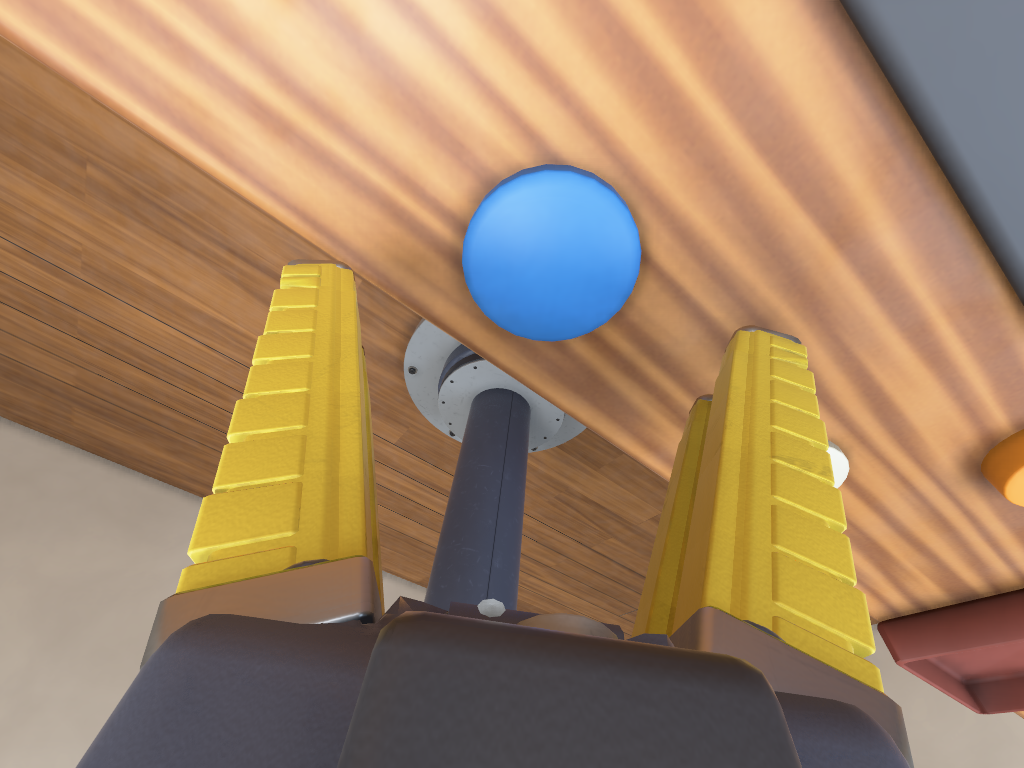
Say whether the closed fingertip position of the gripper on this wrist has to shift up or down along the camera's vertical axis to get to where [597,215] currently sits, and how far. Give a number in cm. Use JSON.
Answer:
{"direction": "up", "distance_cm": 4.1}

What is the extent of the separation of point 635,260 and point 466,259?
59mm

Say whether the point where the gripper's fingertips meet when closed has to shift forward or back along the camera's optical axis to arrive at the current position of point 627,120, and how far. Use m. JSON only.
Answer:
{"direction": "back", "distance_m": 0.023}

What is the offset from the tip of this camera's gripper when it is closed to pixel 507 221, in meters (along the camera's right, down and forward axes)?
(-0.010, -0.040, -0.011)

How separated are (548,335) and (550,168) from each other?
59 millimetres

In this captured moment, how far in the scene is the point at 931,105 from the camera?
0.358 feet

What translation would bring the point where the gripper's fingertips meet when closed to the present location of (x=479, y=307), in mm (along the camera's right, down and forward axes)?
(-21, -16, 14)

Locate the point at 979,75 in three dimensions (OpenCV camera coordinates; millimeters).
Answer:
(119, -79, 104)

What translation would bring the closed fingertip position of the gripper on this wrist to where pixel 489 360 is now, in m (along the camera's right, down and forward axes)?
(-0.019, 0.003, 0.042)

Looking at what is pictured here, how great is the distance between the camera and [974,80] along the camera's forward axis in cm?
10.5

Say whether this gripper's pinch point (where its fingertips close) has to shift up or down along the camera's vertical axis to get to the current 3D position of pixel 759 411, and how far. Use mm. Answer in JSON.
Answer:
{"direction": "down", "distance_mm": 20}

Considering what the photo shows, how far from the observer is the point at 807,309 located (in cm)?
15.7

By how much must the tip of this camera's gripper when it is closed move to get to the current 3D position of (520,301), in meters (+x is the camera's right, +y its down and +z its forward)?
(-0.006, -0.018, 0.007)

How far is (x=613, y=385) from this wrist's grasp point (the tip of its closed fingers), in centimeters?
5.9

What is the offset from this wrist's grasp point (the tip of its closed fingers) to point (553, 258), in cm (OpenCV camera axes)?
(0.6, -3.0, -0.5)

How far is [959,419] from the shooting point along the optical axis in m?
0.18

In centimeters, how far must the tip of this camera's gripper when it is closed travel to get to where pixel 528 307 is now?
1.8

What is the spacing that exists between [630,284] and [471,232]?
59mm

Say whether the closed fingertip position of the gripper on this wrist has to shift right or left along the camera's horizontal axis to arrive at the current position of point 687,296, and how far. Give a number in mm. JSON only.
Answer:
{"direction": "right", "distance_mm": 59}

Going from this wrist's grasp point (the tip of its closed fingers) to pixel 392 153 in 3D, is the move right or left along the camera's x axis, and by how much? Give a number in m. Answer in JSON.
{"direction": "left", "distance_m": 0.048}
